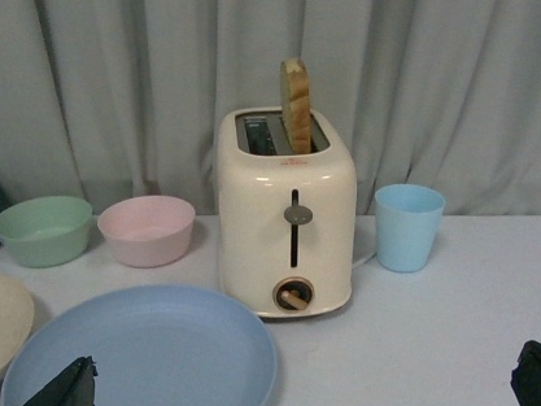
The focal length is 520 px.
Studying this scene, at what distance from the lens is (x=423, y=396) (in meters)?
0.43

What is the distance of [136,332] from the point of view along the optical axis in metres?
0.49

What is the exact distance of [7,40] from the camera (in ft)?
1.89

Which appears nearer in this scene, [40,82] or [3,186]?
[40,82]

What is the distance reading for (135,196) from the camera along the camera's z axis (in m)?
0.68

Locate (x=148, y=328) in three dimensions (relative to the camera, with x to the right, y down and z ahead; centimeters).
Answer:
(-11.9, 12.3, 49.2)

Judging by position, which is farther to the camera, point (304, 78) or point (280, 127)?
point (280, 127)

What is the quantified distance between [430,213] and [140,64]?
0.36 m

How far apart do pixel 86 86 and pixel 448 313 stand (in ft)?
1.58

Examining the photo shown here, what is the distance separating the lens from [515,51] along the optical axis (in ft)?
1.98

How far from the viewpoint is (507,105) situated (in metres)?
0.64

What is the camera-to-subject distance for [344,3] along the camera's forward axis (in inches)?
22.13

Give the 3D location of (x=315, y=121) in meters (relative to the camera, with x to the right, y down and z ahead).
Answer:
(0.049, -0.088, 0.575)

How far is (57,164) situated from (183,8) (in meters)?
0.26

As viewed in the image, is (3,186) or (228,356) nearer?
(228,356)

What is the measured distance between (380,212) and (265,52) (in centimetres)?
22.2

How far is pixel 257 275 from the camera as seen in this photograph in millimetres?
481

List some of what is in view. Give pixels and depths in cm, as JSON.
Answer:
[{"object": "blue plate", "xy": [152, 375], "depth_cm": 43.7}]
